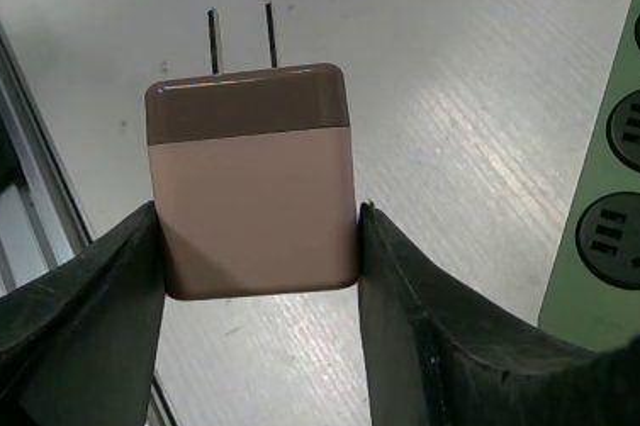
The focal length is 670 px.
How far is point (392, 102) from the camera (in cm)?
33.4
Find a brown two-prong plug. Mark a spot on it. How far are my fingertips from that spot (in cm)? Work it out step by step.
Where the fingertips would meet: at (260, 222), depth ≈ 14.9 cm
Brown two-prong plug: at (250, 180), depth ≈ 13.1 cm
Forward = object depth - fingertip depth = 13.1 - 14.9 = -1.8 cm
Right of the fingertips ≈ -0.1 cm
Down from the fingertips ≈ -1.0 cm
Straight-line distance = √(forward² + right² + down²) = √((-1.8)² + (-0.1)² + (-1.0)²) = 2.1 cm
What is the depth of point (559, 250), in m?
0.25
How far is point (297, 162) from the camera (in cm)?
13.0
